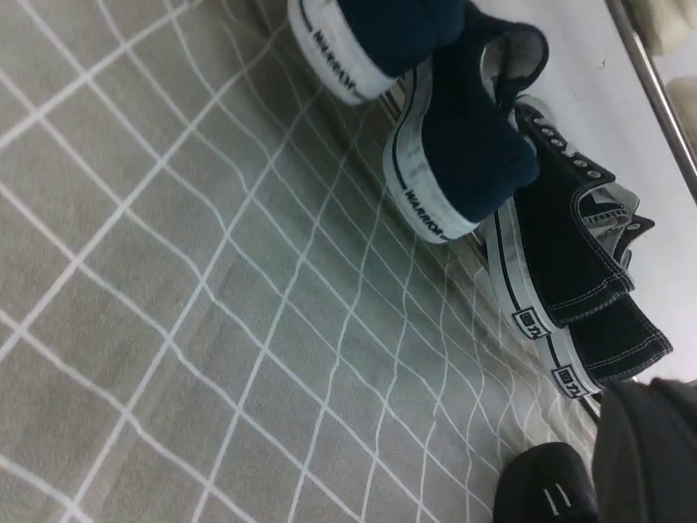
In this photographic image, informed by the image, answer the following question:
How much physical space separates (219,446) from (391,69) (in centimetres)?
19.3

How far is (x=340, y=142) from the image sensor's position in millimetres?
513

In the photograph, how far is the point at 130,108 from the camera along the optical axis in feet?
1.080

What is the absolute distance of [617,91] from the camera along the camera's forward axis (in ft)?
2.500

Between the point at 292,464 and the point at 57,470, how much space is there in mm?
121

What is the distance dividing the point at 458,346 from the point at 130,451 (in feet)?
1.089

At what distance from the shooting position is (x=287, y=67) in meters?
0.491

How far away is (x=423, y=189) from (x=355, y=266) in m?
0.120

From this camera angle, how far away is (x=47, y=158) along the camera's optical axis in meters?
0.277

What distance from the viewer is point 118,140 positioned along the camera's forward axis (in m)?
0.315

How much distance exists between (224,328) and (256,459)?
64mm

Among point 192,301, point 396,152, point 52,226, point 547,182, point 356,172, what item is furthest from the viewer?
point 356,172

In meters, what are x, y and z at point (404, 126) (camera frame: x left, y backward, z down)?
(-0.032, -0.375, -0.078)

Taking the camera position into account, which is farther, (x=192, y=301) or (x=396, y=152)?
(x=396, y=152)

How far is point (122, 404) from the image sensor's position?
0.260 metres

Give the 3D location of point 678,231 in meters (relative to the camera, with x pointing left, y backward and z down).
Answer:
(-0.433, -0.839, -0.040)

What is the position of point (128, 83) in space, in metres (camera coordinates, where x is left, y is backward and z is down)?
(0.109, -0.336, -0.089)

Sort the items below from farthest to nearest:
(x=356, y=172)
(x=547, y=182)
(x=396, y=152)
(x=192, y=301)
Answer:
(x=356, y=172) > (x=547, y=182) > (x=396, y=152) > (x=192, y=301)

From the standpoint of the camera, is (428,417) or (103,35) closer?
(103,35)

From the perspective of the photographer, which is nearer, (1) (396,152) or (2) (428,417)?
(1) (396,152)

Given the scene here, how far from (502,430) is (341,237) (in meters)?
0.221

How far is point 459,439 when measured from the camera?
468 millimetres

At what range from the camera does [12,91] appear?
276mm
